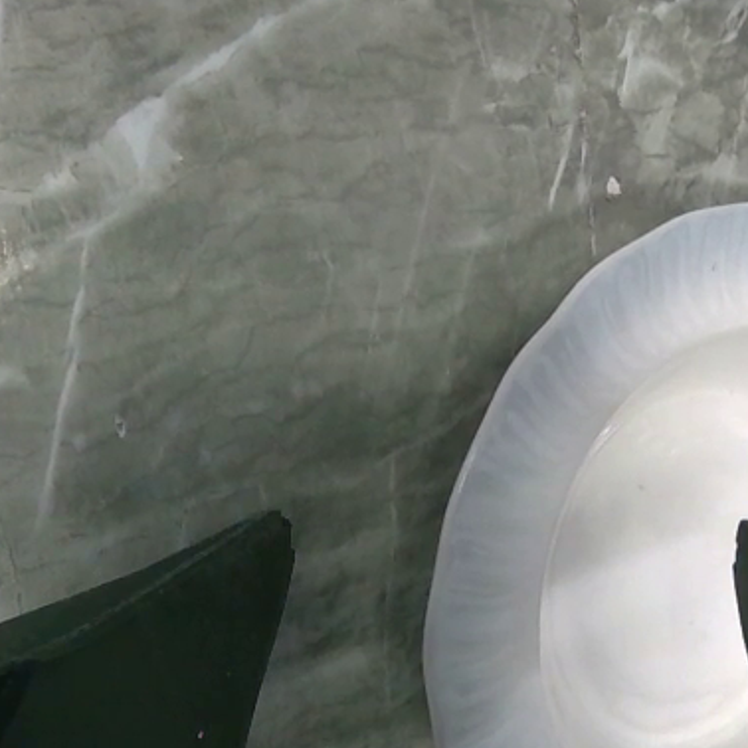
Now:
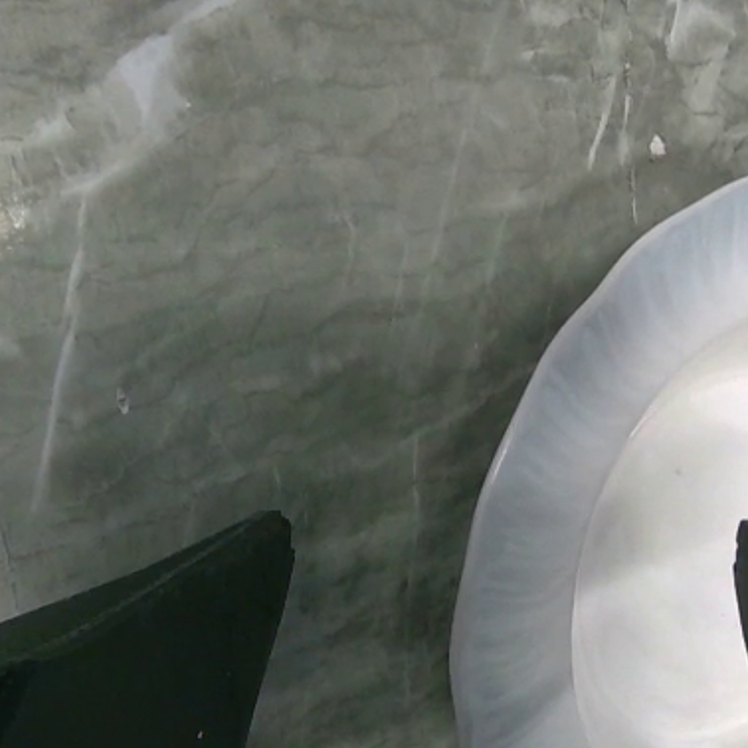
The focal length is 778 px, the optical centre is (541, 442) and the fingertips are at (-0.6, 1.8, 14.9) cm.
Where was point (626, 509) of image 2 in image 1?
[588, 520]
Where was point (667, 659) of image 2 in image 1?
[633, 663]
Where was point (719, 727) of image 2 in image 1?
[687, 727]
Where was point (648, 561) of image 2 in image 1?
[611, 569]
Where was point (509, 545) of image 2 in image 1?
[476, 550]
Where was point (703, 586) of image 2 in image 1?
[666, 594]
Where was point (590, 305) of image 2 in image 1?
[549, 328]
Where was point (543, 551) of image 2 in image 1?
[509, 557]
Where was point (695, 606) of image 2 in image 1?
[658, 613]
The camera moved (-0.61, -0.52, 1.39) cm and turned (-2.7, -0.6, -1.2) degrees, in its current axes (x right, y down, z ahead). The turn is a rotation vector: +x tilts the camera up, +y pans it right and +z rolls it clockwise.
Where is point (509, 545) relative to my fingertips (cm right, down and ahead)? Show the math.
Same point in image 1: (476, 550)
Lens distortion: small
Corrected for the turn = (476, 550) rotated by (2.7, 0.6, 1.2) degrees = (483, 511)
Disparity in y = 511 − 545 = -34 px
Pixels from centre = 511 − 442 = 69 px
Depth = (focal length × move down − pixels from centre × move ahead) ÷ disparity = (778 × (-0.52) − 69 × 1.39) ÷ (-34) = (-404.56 − 95.91) ÷ (-34) = -500.47 ÷ (-34) = 14.7 cm
Right of the camera = (x − centre x) × depth ÷ focal length = (509 − 541) × 14.7 ÷ 778 = -0.6 cm
Down from the camera = (y − centre y) × depth ÷ focal length = (545 − 442) × 14.7 ÷ 778 = 1.9 cm
Offset = (right, down, depth) − fingertips = (-0.6, 1.9, 14.7) − (-0.6, 1.8, 14.9) = (0.0, 0.1, -0.2) cm
If I closed now, would that point be between the fingertips? yes
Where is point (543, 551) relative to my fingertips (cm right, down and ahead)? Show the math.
Same point in image 1: (509, 557)
Lens distortion: small
Corrected for the turn = (509, 557) rotated by (2.7, 0.6, 1.2) degrees = (515, 519)
Disparity in y = 519 − 551 = -32 px
Pixels from centre = 519 − 442 = 77 px
Depth = (focal length × move down − pixels from centre × move ahead) ÷ disparity = (778 × (-0.52) − 77 × 1.39) ÷ (-32) = (-404.56 − 107.03) ÷ (-32) = -511.59 ÷ (-32) = 16.0 cm
Right of the camera = (x − centre x) × depth ÷ focal length = (543 − 541) × 16.0 ÷ 778 = 0.0 cm
Down from the camera = (y − centre y) × depth ÷ focal length = (551 − 442) × 16.0 ÷ 778 = 2.2 cm
Offset = (right, down, depth) − fingertips = (0.0, 2.2, 16.0) − (-0.6, 1.8, 14.9) = (0.6, 0.4, 1.1) cm
If I closed now, would that point be between the fingertips? maybe
